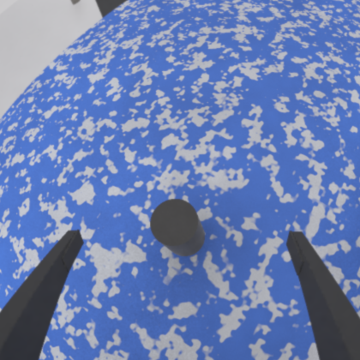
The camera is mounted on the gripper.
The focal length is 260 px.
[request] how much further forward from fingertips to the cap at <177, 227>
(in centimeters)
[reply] Around 0.9 centimeters
